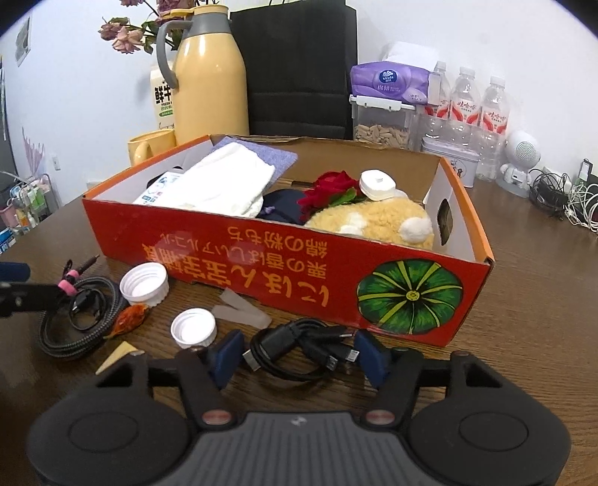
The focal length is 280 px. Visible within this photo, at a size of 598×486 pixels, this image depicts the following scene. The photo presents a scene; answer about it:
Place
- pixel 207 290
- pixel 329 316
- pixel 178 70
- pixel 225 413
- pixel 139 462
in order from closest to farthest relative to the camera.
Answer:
pixel 139 462 < pixel 225 413 < pixel 329 316 < pixel 207 290 < pixel 178 70

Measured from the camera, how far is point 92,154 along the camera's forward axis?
887mm

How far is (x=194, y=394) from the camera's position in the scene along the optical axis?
0.065m

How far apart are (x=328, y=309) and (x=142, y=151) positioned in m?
0.415

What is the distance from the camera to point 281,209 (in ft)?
0.794

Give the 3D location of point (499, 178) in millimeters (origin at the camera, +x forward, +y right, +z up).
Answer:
(453, 422, 193)

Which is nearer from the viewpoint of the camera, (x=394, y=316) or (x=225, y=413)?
(x=225, y=413)

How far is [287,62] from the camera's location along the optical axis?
0.415 metres

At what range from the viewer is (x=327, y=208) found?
205 mm

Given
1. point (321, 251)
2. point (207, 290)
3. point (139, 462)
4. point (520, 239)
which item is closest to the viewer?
point (139, 462)

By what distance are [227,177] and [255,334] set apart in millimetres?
136

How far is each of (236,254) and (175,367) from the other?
0.096 metres

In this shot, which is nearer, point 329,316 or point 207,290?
point 329,316

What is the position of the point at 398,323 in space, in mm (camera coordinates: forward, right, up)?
(159, 60, -32)

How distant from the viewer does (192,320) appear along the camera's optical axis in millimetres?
172

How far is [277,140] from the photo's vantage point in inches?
13.47

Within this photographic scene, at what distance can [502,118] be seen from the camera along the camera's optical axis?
368 mm

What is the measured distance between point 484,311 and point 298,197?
0.659 feet

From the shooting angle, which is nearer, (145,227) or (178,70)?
(145,227)

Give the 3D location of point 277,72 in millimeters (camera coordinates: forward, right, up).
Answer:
(434, -43, 378)

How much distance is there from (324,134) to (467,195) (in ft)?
1.169

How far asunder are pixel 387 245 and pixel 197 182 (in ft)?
0.549

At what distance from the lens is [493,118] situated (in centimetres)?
37.6
